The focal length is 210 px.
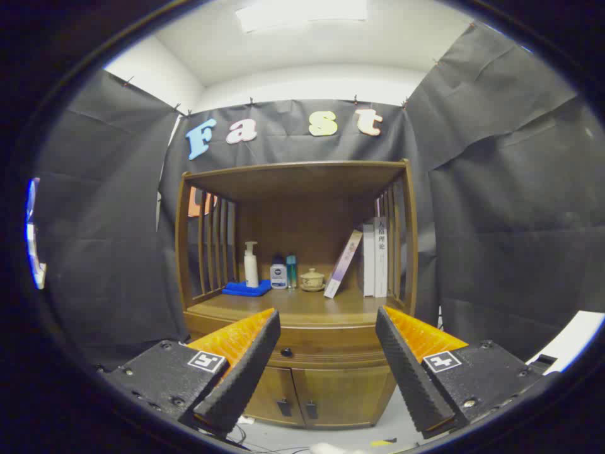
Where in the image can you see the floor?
[272,441]

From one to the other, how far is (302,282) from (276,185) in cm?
38.4

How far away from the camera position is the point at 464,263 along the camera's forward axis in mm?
732

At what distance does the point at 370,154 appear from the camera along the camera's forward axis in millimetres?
1262

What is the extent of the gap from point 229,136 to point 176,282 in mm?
1232

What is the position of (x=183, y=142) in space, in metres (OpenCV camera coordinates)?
(-0.981, -0.776, 1.332)

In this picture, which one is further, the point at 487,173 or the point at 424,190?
the point at 424,190

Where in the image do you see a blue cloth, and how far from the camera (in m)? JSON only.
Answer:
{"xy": [247, 289], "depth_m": 0.640}

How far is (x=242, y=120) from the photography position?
4.471 ft

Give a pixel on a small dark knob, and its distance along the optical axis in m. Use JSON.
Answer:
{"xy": [286, 352], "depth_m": 0.365}

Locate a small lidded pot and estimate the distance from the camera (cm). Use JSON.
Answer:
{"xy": [312, 279], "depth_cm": 67.7}

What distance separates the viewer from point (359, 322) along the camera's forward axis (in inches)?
15.38

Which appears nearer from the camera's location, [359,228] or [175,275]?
[359,228]

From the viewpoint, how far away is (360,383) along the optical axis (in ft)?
1.096

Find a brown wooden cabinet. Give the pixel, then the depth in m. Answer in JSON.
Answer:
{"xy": [298, 252], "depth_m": 0.778}

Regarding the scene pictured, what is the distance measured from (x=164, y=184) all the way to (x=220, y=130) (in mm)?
618

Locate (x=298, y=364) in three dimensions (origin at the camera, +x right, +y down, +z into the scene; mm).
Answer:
(-21, 343, 359)

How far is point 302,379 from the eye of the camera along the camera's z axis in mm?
353

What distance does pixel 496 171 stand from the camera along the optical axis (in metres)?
0.529

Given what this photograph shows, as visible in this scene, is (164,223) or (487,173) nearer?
(487,173)

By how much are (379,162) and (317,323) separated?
17.20 inches

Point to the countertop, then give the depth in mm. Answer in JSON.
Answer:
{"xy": [298, 306], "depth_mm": 530}

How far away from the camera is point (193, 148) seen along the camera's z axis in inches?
52.42
